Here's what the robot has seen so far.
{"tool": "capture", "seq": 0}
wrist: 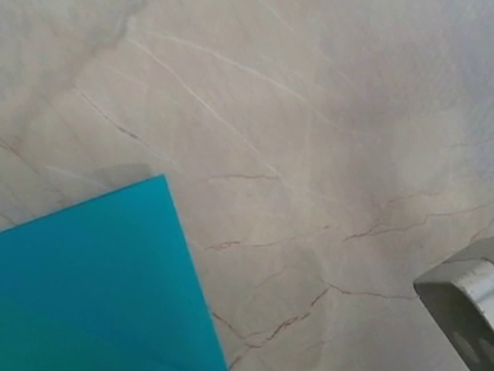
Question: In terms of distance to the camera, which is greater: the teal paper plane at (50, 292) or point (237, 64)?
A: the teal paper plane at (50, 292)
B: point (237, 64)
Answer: B: point (237, 64)

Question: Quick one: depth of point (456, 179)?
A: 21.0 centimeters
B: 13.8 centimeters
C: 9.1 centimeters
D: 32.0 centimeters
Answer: A: 21.0 centimeters

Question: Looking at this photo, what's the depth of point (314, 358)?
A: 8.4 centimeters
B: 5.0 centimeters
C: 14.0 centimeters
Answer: C: 14.0 centimeters

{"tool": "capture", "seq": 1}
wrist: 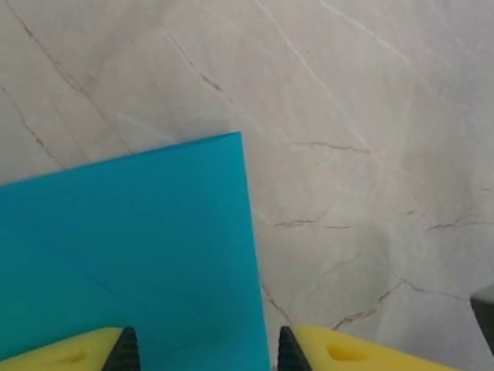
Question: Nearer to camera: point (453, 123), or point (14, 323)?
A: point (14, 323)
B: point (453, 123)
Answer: A: point (14, 323)

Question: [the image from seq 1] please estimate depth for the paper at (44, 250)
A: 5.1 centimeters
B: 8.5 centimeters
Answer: B: 8.5 centimeters

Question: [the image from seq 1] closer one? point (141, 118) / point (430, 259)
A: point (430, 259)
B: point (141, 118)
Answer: B: point (141, 118)

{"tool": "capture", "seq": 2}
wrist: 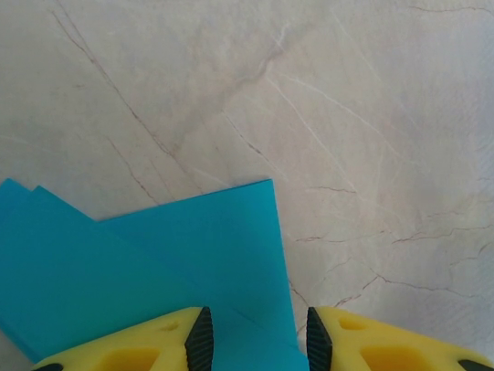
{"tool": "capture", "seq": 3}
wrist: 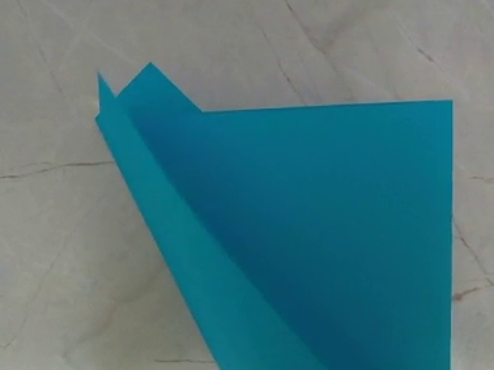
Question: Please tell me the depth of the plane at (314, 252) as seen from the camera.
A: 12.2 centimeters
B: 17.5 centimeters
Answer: A: 12.2 centimeters

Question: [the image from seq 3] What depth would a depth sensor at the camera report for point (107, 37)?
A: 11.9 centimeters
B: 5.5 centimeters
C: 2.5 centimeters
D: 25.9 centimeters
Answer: A: 11.9 centimeters

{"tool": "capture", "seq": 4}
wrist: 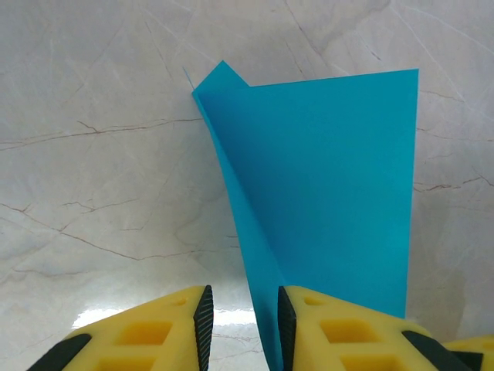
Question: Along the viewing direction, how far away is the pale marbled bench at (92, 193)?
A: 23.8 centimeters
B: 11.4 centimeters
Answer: B: 11.4 centimeters

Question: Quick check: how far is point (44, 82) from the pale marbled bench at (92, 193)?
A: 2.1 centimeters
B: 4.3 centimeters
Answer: B: 4.3 centimeters

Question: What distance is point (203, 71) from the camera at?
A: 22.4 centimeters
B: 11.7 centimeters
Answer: B: 11.7 centimeters

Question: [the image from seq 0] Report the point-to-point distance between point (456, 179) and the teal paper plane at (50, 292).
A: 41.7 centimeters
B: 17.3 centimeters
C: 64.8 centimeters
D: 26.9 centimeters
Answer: B: 17.3 centimeters

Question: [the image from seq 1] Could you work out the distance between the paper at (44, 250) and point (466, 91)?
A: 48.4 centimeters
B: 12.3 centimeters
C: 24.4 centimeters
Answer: B: 12.3 centimeters

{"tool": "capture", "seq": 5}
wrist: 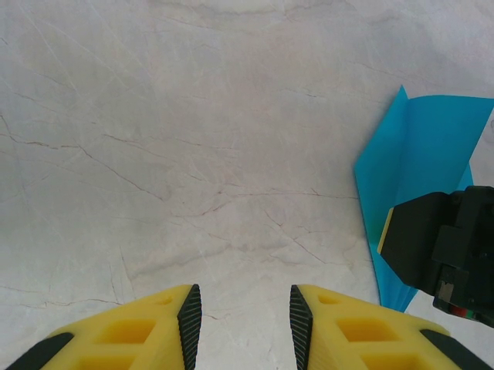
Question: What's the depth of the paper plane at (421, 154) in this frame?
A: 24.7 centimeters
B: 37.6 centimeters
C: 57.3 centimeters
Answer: A: 24.7 centimeters

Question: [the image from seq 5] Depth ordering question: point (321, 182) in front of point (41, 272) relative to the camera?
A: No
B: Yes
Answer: A: No

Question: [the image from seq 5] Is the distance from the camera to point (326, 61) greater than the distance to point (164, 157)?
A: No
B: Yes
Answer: B: Yes

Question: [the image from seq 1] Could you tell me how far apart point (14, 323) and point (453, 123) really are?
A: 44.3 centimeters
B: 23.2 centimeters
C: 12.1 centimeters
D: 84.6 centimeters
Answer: C: 12.1 centimeters

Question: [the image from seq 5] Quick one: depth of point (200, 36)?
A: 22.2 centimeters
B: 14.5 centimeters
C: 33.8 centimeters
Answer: A: 22.2 centimeters

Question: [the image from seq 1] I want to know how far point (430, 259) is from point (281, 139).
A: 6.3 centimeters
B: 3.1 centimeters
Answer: A: 6.3 centimeters

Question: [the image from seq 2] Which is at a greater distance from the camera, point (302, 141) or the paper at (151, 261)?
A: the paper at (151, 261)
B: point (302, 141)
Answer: B: point (302, 141)

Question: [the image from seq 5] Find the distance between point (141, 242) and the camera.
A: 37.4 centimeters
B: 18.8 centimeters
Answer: B: 18.8 centimeters

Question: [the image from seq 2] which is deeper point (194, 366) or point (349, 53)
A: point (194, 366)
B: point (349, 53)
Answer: B: point (349, 53)

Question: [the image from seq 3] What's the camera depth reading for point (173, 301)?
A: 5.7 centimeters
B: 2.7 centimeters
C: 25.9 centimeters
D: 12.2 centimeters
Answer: D: 12.2 centimeters

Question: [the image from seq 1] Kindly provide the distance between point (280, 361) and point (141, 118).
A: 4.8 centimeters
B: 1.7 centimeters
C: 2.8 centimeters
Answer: A: 4.8 centimeters

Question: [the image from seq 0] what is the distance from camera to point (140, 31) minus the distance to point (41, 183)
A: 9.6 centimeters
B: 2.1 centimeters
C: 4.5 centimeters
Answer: B: 2.1 centimeters

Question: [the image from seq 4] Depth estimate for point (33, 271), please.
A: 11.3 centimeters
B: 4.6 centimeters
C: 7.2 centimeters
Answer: A: 11.3 centimeters

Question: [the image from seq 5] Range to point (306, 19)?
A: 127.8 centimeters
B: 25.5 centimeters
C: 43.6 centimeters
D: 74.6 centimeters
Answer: B: 25.5 centimeters

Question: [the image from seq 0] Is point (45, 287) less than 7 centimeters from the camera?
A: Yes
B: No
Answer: B: No

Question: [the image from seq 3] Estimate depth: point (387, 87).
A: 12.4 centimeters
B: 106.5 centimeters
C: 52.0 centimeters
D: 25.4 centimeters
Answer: A: 12.4 centimeters

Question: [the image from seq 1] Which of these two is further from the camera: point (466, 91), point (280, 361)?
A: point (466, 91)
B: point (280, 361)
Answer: A: point (466, 91)

